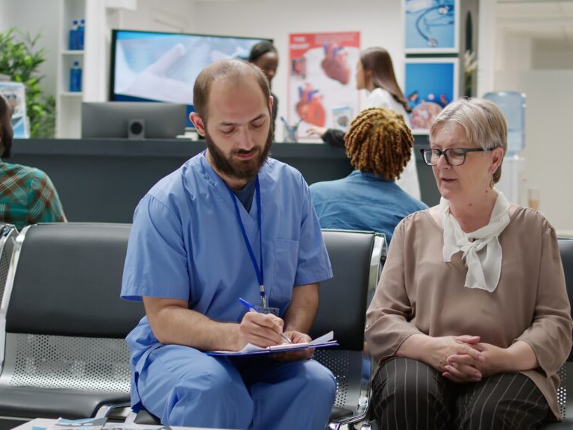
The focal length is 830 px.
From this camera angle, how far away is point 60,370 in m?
2.35

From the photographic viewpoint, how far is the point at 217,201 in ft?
6.11

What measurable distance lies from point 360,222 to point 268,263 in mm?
828

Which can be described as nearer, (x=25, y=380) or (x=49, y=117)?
(x=25, y=380)

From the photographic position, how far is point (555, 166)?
32.3 feet

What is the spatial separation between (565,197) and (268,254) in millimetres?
8719

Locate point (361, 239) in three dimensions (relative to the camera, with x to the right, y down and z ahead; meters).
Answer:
(0.20, 0.07, 2.24)

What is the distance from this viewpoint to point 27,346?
93.0 inches

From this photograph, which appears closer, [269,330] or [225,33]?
[269,330]

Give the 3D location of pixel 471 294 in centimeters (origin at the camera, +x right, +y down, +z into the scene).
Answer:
(43, 18, 193)

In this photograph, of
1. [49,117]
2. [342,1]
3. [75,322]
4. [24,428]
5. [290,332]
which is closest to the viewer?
[24,428]

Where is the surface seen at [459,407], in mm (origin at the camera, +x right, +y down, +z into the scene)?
(386, 429, 1856)

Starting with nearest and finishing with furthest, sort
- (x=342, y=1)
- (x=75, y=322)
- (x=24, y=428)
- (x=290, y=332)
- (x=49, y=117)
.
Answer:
(x=24, y=428) < (x=290, y=332) < (x=75, y=322) < (x=49, y=117) < (x=342, y=1)

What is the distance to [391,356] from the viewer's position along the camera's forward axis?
6.42ft

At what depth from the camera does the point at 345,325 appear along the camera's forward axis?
7.11 ft

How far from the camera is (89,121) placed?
4847mm

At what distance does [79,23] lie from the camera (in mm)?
7858

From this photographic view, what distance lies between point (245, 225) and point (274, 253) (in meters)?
0.09

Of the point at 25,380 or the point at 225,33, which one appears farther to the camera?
the point at 225,33

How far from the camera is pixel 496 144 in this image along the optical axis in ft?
6.56

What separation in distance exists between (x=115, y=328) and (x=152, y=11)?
7.52 metres

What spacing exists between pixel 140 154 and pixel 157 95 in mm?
3561

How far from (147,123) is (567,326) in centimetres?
330
